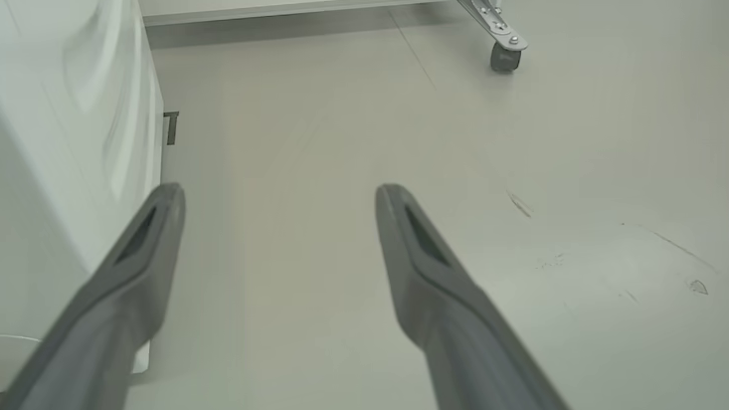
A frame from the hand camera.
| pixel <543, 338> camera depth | 53.0 centimeters |
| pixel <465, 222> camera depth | 63.1 centimeters |
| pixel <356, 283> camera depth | 55.3 centimeters |
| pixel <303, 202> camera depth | 63.2 centimeters |
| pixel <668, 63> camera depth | 92.9 centimeters |
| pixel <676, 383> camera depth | 51.0 centimeters |
